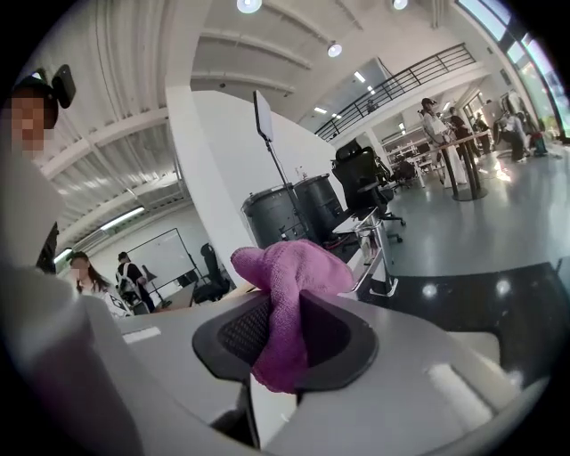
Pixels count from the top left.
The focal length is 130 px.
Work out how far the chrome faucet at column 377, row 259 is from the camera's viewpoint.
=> Around 19.3cm
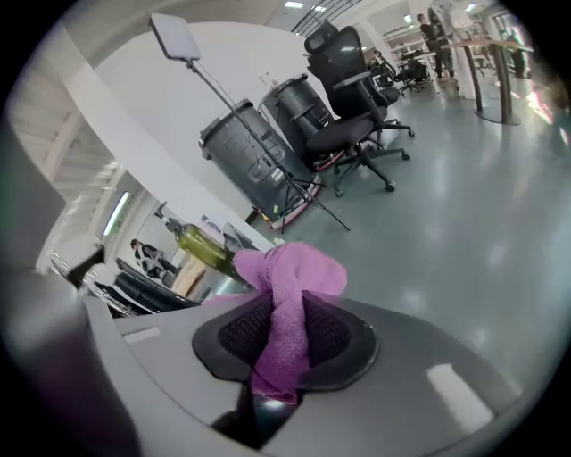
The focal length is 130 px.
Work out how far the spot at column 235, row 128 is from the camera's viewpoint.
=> Around 83.3cm
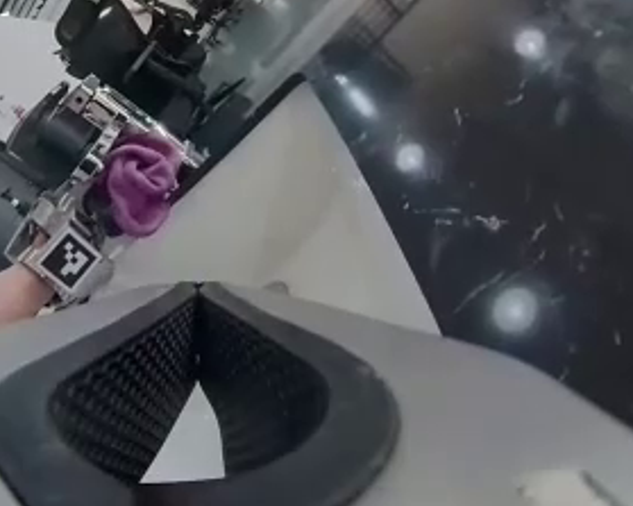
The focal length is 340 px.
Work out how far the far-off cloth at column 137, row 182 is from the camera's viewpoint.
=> Around 32.3cm
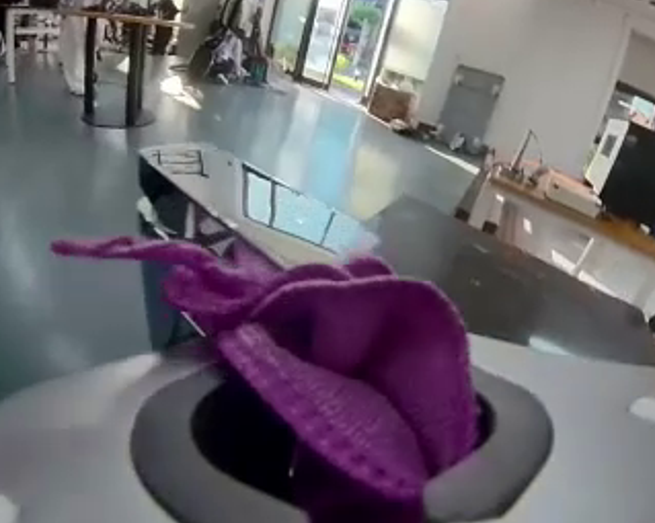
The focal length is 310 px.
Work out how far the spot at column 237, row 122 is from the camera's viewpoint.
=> Around 237.2cm
